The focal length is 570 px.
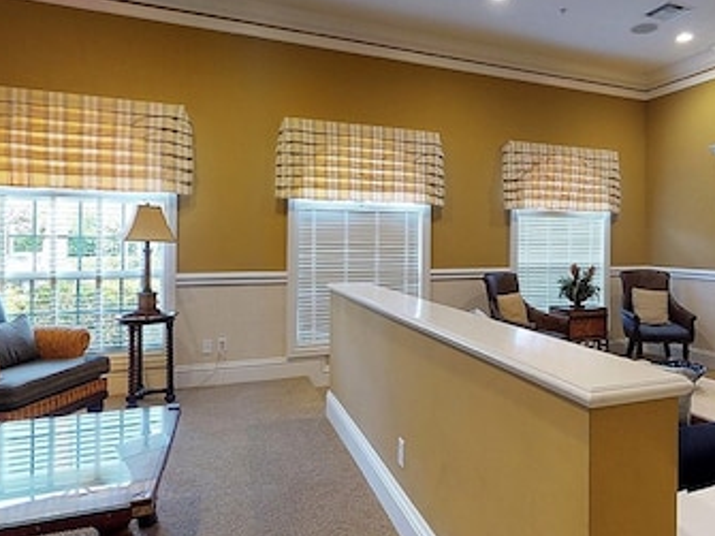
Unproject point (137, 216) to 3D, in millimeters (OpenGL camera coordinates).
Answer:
(-1495, 376, -4302)

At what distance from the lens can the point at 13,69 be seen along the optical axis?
4.53 metres

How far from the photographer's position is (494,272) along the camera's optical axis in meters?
5.57

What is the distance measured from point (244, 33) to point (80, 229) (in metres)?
2.04

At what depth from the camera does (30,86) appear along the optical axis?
4565 millimetres

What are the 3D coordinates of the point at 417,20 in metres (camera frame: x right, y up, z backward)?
(0.55, 2.20, -4.89)

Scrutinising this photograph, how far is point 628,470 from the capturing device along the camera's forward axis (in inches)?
47.1

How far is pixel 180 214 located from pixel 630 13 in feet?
13.5

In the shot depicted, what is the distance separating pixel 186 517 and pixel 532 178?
434 cm

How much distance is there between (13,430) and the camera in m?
2.78

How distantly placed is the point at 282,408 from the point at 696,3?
178 inches

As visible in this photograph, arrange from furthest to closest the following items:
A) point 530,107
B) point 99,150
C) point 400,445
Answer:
point 530,107 → point 99,150 → point 400,445

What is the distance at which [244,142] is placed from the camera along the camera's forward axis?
495 cm

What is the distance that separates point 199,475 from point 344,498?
2.84 feet

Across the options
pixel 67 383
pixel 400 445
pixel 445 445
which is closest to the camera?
pixel 445 445

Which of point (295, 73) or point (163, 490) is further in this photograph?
point (295, 73)

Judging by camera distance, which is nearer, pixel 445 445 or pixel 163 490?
pixel 445 445

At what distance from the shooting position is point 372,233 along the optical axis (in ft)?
17.4

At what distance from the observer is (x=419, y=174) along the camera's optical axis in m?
5.29

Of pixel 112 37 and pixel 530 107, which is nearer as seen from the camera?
pixel 112 37

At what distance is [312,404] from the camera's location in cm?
435

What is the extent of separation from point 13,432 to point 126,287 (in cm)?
224

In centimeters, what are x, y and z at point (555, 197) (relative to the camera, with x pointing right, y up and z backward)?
(212, 75, -569)
